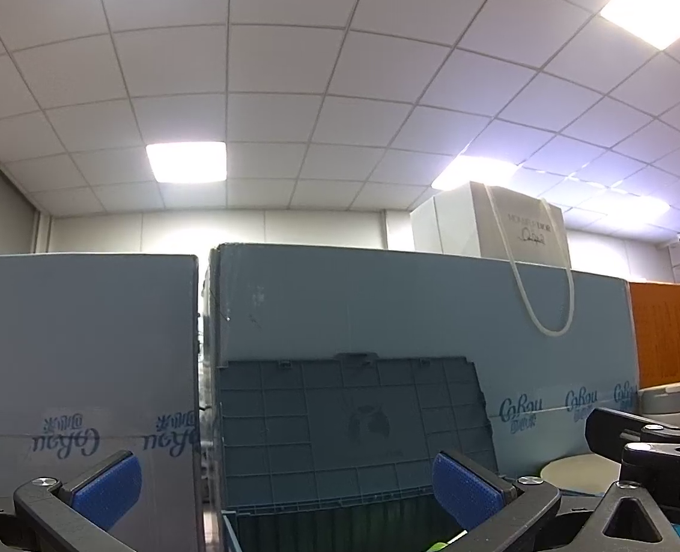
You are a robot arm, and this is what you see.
The distance between the lens and the point at (351, 58) is 7.6 ft.
Seen from the camera, the point at (315, 114) lies at a depth of 9.3 ft.
In this image, the point at (643, 231) is behind the point at (158, 392) by roughly 14.9 ft.
The point at (572, 75) is farther from the camera than the point at (313, 350) by 6.6 ft.
The camera sees the point at (575, 366) at a depth of 1.3 ft.
The distance from the point at (315, 114) to the point at (158, 392) is 9.2 ft.
